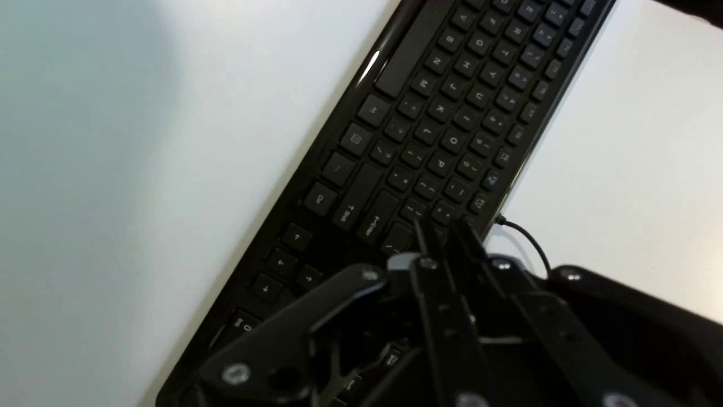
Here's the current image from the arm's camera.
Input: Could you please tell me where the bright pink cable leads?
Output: The cable is actually black, and it runs from the back edge of the keyboard toward the gripper.
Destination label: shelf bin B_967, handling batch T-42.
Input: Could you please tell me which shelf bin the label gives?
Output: The label gives shelf bin B_967.
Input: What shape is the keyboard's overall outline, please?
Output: It is a long rectangle.
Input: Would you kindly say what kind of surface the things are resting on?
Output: A smooth white tabletop.
Input: Would the spot at pixel (626,113) be farther from the viewpoint than the spot at pixel (25,216)? Return a boolean.
Output: True
Input: Which is closer: the spot at pixel (572,258), the spot at pixel (98,346)?
Output: The spot at pixel (98,346)
Input: Give me the depth of the Enter key at pixel (378,218). I need it in metres.
Output: About 0.279 metres
Input: In terms of depth, which comes first from the camera: the spot at pixel (527,297) or the spot at pixel (158,251)?
Output: The spot at pixel (527,297)
